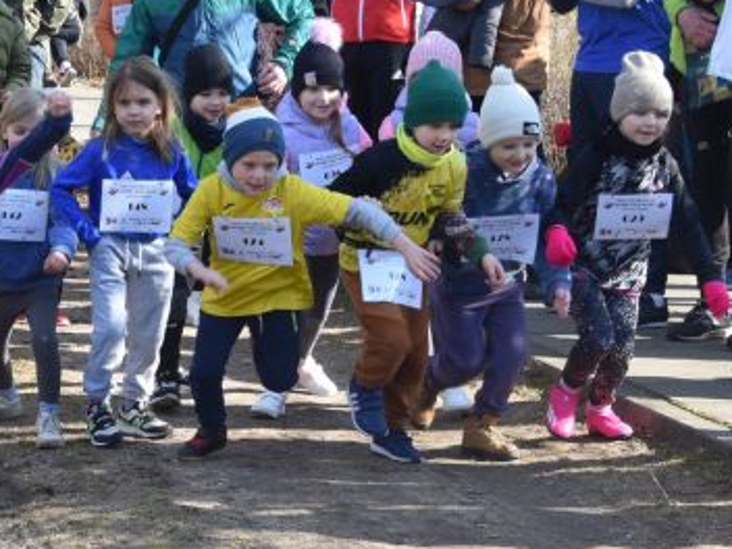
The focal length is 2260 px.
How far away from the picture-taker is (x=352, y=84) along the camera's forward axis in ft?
37.7

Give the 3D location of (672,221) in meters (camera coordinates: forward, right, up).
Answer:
(9.04, 1.19, 0.21)

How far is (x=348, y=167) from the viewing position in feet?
30.0

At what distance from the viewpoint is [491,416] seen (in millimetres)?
8804

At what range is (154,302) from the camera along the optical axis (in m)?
8.99

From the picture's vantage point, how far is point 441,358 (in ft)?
29.6

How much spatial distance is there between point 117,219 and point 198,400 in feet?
2.64

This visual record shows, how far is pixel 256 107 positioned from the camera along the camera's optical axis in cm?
970

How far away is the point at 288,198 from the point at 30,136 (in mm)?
1083

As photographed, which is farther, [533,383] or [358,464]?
[533,383]

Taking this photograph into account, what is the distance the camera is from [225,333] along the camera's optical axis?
8706mm

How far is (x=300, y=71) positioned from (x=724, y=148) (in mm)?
2123

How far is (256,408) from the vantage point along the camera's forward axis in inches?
371

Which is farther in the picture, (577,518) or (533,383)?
(533,383)

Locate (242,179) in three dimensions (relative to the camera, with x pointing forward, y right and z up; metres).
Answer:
(8.57, -0.47, 0.36)

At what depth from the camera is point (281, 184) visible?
28.5ft

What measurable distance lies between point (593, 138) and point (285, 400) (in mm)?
1699

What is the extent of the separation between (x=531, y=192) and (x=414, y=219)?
0.50 metres

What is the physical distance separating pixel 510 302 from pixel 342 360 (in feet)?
6.98

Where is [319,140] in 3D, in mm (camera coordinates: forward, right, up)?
(9760, -201, 578)
